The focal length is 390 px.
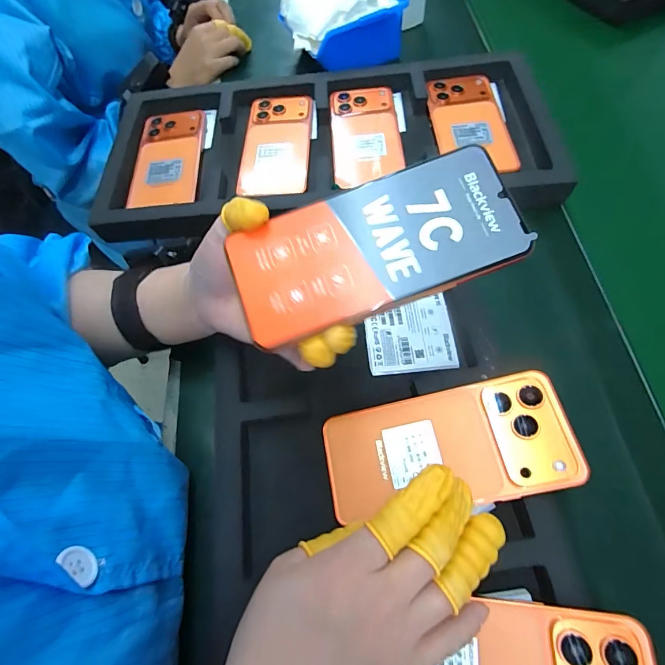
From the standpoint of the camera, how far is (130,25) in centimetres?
53.5

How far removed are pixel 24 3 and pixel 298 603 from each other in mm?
619

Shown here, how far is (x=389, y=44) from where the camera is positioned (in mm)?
507

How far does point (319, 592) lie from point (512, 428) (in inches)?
6.39

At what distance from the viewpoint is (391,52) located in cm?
52.1

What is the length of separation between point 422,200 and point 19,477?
246mm

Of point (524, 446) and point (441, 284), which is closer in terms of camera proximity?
point (441, 284)

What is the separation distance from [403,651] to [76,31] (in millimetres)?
660

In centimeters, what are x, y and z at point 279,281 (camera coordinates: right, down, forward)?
(-3.0, -2.9, 21.7)

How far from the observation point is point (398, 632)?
0.164 m

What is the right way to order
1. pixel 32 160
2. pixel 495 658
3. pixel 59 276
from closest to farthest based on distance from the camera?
pixel 495 658, pixel 59 276, pixel 32 160

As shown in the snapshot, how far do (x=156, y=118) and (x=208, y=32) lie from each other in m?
0.154

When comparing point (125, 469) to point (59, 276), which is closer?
point (125, 469)

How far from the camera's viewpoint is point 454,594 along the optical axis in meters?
0.170

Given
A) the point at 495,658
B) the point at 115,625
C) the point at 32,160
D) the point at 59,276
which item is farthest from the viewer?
the point at 32,160

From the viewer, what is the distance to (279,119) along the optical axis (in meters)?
0.459

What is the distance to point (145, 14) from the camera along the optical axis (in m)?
0.563

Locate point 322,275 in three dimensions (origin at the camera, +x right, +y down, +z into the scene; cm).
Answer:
(-0.6, -3.2, 21.5)

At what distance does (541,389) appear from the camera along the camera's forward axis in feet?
0.858

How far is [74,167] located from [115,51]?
0.164 metres

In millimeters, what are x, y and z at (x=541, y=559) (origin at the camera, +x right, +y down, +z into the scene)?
(126, 136, 232)

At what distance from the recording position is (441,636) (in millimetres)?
175

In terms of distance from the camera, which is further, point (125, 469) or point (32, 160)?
point (32, 160)
